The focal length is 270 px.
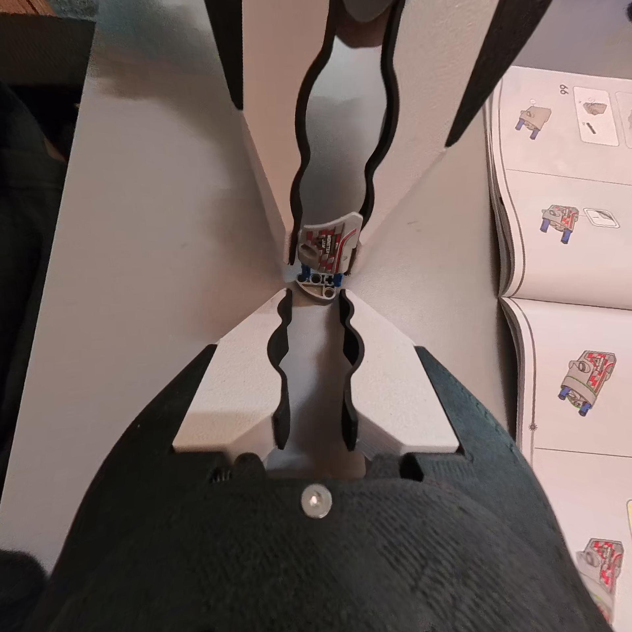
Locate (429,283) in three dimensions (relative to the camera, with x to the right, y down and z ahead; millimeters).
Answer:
(68, -19, 159)

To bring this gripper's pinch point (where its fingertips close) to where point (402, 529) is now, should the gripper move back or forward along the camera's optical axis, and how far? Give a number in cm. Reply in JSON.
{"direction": "back", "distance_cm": 10.7}

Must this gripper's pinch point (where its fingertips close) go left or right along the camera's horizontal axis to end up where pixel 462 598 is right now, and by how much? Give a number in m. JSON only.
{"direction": "right", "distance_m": 0.022}

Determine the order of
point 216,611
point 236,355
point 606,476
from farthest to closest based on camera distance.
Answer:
point 606,476 > point 236,355 > point 216,611

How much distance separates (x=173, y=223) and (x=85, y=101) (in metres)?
0.127

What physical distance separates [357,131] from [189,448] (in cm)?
21.6

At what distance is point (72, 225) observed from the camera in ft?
0.542

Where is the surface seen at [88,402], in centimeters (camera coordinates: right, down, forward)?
(-11.8, 4.5, 13.8)

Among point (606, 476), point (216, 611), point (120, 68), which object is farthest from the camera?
point (120, 68)

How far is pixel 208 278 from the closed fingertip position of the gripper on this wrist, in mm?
65

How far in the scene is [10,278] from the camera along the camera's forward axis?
15.9cm

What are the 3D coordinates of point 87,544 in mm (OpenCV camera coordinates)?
(-41, 41, 47)

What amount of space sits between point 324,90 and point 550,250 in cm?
19.0

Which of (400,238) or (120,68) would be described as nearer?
(400,238)

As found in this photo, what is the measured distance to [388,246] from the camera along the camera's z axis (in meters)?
0.166

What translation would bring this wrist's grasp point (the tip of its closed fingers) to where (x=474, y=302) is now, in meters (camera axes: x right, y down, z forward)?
(0.094, 0.006, 0.004)

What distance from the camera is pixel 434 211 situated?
17.3 cm

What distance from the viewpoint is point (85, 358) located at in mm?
144

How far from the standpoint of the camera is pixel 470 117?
0.086 m

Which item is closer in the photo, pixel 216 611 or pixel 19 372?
pixel 216 611

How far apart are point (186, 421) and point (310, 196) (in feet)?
0.504

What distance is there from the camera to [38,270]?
18.3 centimetres

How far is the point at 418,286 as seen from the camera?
0.159 meters

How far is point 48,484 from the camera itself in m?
0.127

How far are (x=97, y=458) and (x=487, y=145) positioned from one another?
0.304 metres

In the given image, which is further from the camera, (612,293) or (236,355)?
(612,293)

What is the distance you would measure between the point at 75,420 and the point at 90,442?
1.4 centimetres
